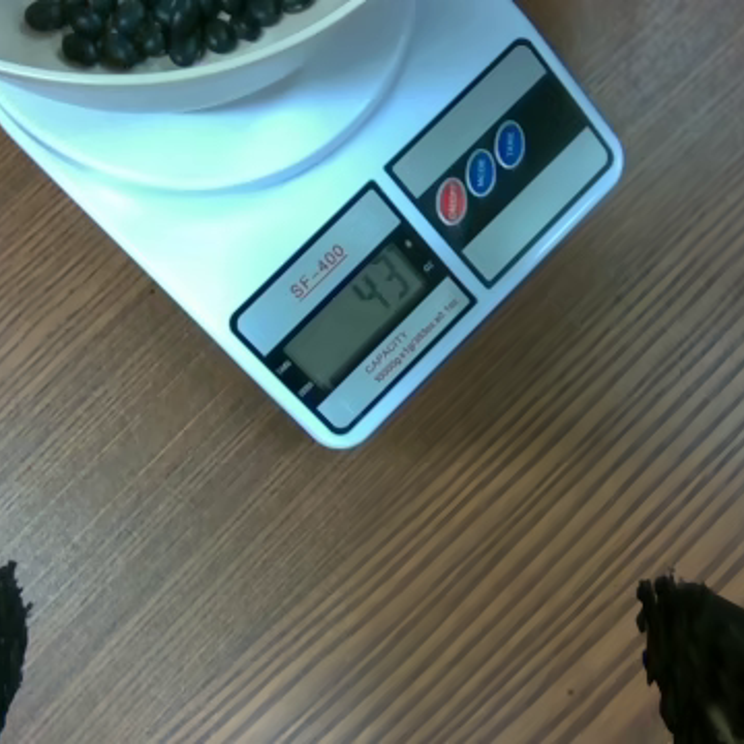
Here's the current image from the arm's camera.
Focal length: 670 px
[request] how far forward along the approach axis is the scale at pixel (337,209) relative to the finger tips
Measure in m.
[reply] 0.15 m.
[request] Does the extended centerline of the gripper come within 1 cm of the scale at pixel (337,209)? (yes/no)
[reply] No.
